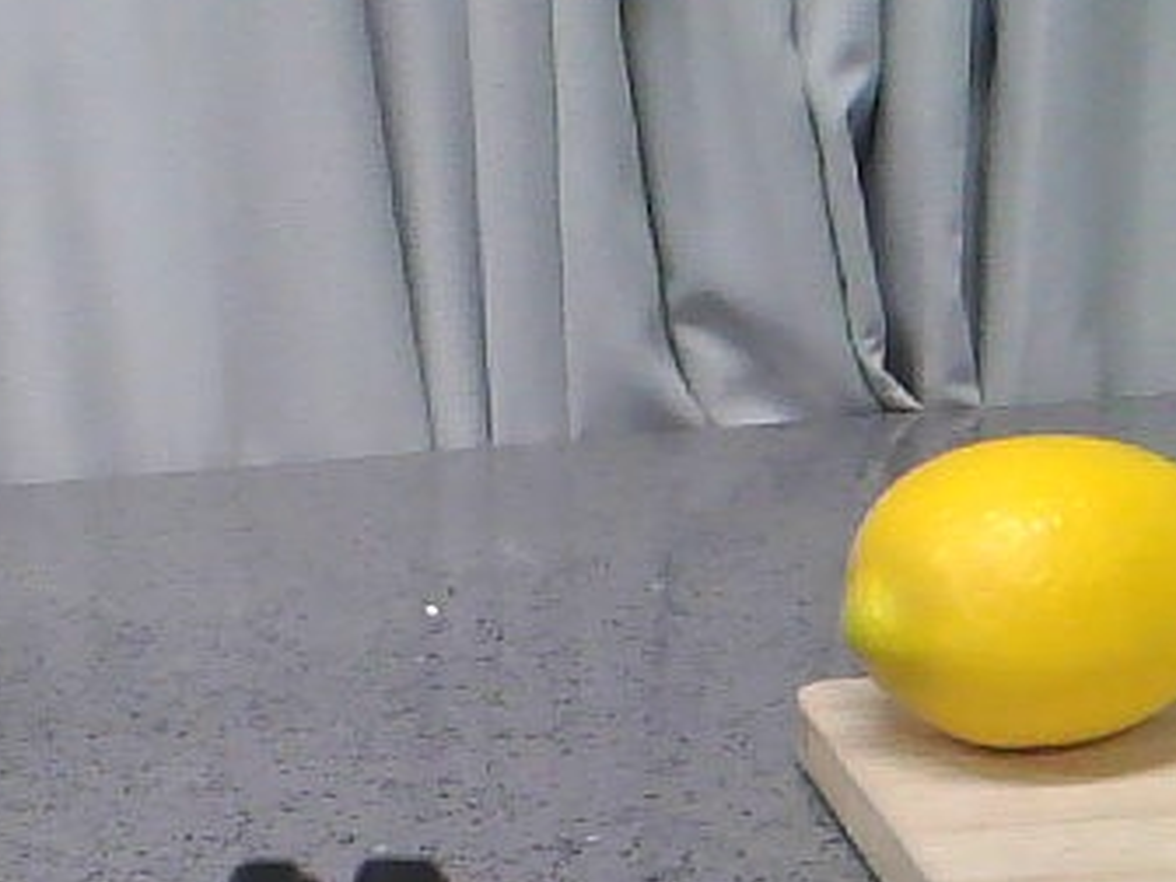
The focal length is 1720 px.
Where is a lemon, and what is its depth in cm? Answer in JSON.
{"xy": [1048, 582], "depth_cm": 34.0}
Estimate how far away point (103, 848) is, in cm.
40.2
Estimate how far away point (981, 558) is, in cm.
34.6
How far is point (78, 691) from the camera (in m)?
0.498
